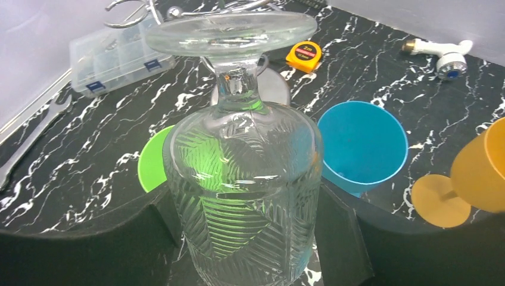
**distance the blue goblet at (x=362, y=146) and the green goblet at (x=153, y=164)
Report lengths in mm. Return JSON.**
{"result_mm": 234}

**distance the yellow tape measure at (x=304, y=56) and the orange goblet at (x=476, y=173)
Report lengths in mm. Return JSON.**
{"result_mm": 321}

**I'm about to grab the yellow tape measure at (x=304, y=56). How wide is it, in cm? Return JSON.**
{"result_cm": 5.8}

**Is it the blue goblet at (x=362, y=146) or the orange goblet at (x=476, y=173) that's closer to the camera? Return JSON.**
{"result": "orange goblet"}

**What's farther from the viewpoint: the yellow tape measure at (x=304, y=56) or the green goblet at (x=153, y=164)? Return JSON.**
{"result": "yellow tape measure"}

